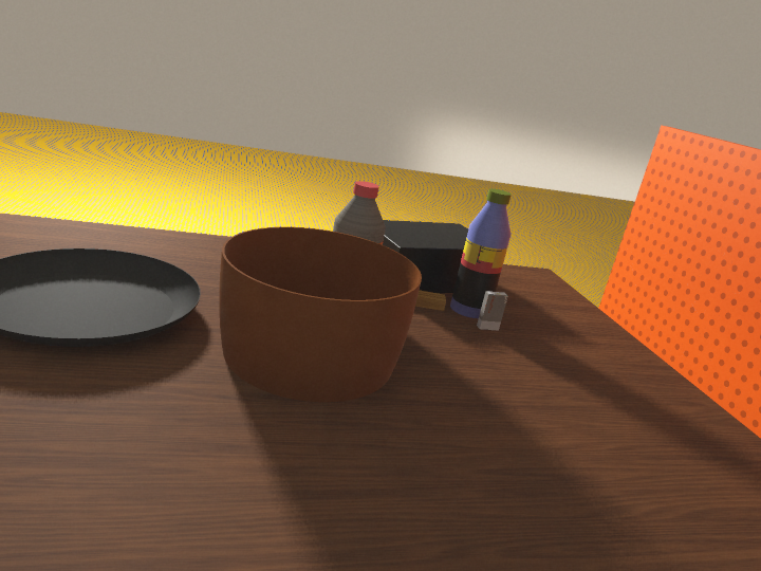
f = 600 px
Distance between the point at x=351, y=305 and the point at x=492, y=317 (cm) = 31.8
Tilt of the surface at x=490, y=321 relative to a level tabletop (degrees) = 90
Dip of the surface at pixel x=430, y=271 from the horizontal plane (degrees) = 90
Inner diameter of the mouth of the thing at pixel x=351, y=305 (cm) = 19.7
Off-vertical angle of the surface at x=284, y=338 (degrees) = 3
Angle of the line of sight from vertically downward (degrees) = 69
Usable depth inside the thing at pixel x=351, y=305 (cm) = 10.7
